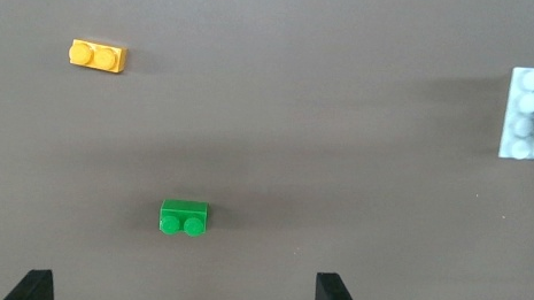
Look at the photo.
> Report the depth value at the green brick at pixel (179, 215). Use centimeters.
About 60 cm from the camera.
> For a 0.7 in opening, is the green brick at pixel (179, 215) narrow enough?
nope
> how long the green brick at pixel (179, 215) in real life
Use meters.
0.06 m end to end.
